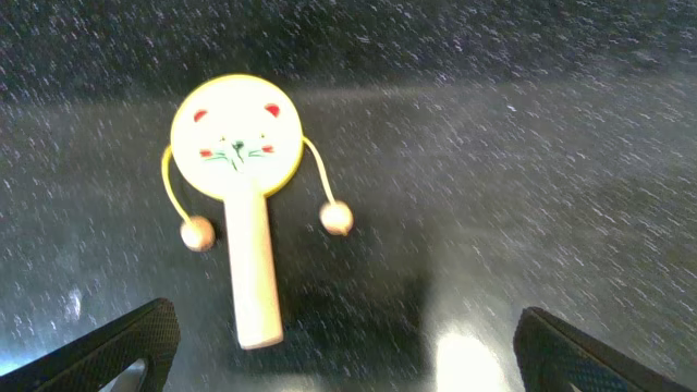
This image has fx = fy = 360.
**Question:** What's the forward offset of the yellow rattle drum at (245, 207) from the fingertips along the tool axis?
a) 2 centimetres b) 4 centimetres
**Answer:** b

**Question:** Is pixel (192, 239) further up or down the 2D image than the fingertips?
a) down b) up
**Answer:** b

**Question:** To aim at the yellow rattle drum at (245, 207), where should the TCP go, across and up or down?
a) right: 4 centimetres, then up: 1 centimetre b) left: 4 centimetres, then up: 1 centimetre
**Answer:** b

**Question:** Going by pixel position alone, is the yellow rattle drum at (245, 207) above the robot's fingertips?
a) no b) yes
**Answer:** b

